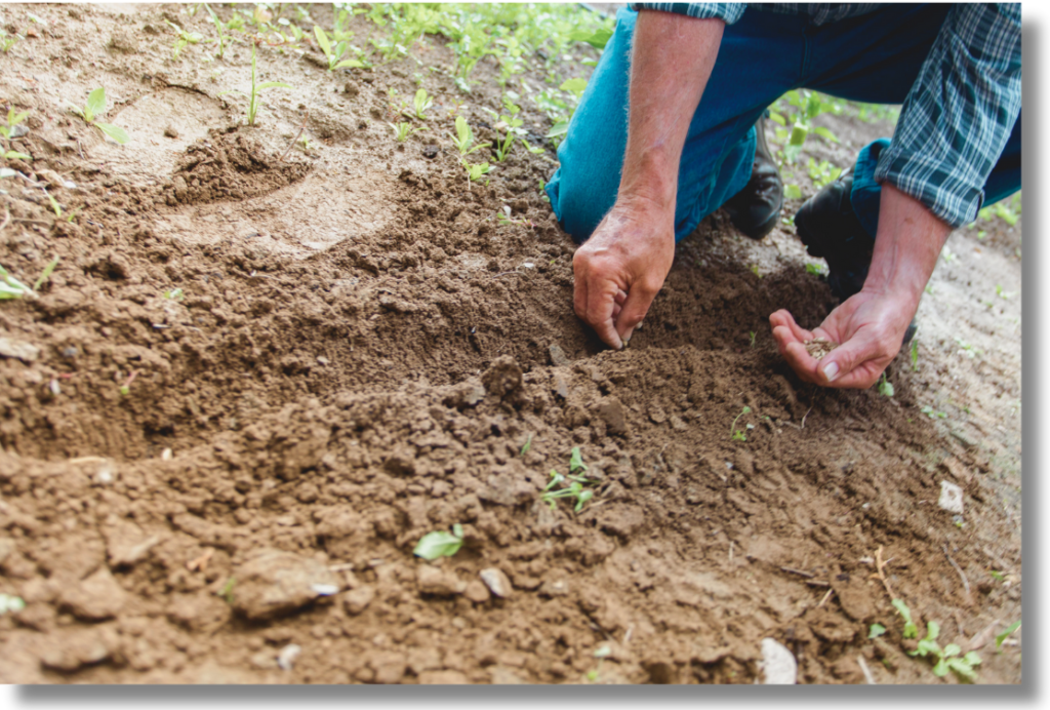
Along its longest axis, the small rock located at column 277, row 583 measures 81 mm.
The straight-line distance between the small rock located at column 277, row 583 and the green seedling located at column 256, row 91 is 721 mm.
Measured from the camera, the farther of the small rock located at column 277, row 583 and the green seedling located at column 256, row 91 is the green seedling.
